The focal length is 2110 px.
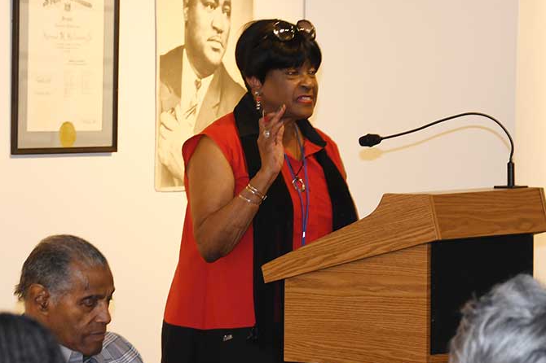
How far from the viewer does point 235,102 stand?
28.3ft

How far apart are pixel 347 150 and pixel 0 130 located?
198 cm

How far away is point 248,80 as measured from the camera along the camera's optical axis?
651 centimetres

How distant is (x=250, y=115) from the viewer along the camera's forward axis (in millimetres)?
6477

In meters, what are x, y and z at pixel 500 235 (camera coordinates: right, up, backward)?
(0.61, -0.15, -5.65)

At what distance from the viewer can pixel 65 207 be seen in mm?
7839

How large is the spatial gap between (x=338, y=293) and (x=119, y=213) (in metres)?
2.59

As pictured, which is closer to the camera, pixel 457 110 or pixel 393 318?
pixel 393 318

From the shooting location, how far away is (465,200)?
5456 millimetres

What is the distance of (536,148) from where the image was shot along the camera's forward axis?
948 centimetres

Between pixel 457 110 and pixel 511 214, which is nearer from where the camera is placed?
pixel 511 214

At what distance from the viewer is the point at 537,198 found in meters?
5.85

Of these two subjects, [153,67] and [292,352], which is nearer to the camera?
[292,352]

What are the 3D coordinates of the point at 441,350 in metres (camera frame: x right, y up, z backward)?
(0.44, -0.44, -5.45)

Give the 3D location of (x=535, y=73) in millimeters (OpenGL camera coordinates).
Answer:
(1180, 485, -9467)

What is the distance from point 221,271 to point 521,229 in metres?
1.05

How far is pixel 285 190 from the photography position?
6.36 meters

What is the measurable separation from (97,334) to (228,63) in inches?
120

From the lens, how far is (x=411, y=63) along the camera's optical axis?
9136 mm

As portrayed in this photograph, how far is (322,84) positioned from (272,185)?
2635 mm

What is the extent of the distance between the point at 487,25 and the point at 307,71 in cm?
299
